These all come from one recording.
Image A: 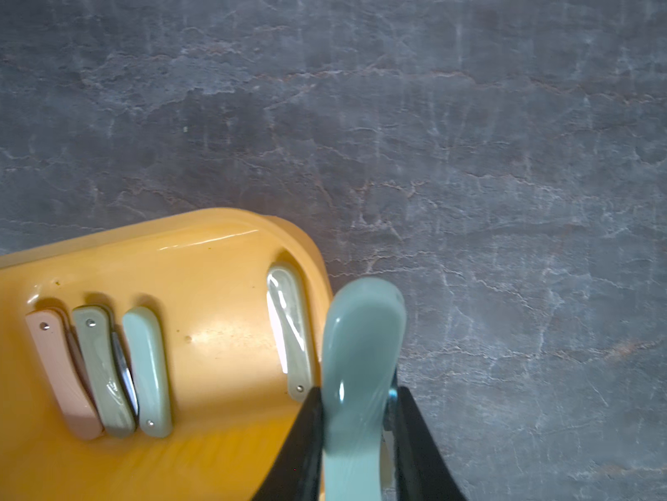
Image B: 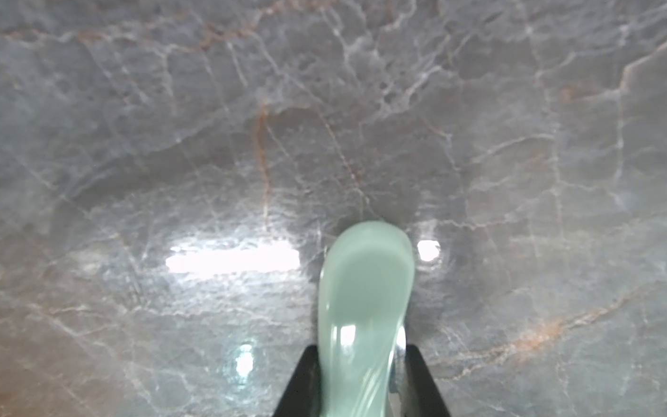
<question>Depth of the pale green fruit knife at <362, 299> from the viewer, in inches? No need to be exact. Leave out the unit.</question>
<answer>3</answer>
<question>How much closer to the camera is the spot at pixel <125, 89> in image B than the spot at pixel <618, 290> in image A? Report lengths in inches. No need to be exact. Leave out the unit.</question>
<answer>5</answer>
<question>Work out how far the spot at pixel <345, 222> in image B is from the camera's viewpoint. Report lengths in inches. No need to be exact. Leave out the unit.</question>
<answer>3</answer>
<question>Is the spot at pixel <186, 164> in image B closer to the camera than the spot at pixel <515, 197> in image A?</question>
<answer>yes</answer>
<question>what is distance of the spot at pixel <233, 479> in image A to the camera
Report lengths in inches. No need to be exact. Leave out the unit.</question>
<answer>8</answer>
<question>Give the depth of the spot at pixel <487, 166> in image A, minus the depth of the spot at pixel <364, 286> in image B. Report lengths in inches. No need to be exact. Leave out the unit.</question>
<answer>4</answer>
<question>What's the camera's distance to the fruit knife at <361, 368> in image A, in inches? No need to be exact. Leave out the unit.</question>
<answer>3</answer>
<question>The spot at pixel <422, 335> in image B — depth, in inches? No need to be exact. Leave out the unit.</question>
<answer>4</answer>
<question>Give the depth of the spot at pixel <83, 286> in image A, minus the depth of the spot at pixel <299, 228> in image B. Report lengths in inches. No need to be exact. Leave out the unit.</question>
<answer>5</answer>
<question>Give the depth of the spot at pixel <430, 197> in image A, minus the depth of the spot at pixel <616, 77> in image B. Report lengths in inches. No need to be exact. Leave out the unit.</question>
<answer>5</answer>
